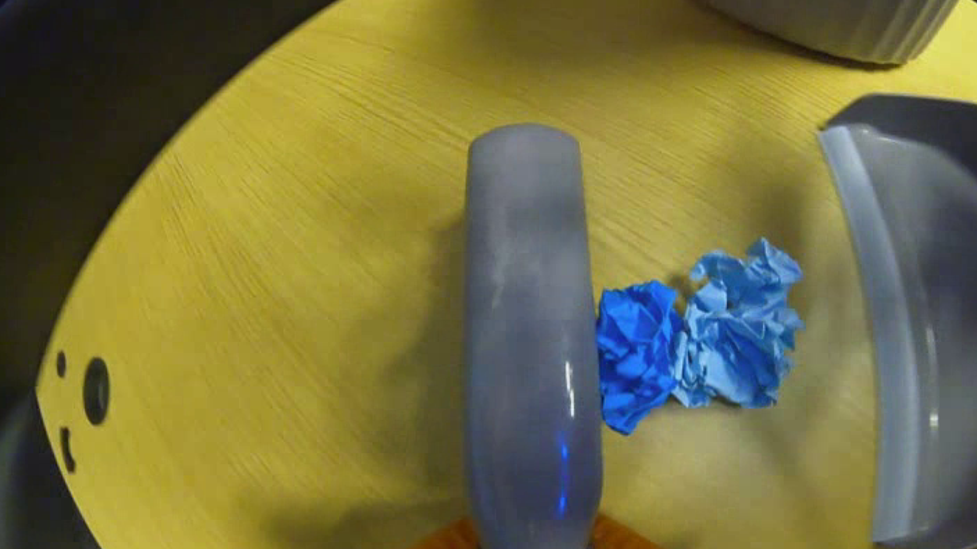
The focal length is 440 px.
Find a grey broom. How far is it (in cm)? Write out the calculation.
Location: (530, 337)
Edge pixels: (464, 466), (602, 466)
Span in the image = 602 - 464 = 138 px
Actual span: about 3.4 cm
Distance = focal length * actual span / span in the image = 440 * 3.4 / 138 = 10.8 cm
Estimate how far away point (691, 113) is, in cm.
18.4
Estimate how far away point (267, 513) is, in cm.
16.6
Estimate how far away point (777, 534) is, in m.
0.14
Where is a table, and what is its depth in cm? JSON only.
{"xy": [303, 267], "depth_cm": 19.2}
